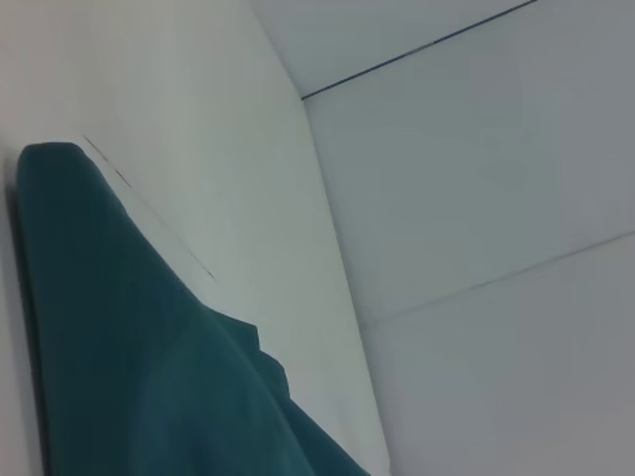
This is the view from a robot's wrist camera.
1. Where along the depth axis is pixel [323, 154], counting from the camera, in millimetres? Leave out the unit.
1178
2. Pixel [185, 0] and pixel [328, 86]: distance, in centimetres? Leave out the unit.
47.9
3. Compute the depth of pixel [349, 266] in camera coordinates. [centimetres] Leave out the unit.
108.6
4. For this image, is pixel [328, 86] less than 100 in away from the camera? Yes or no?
yes
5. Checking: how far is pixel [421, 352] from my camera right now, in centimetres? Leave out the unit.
100.0
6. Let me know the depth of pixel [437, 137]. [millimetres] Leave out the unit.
1122
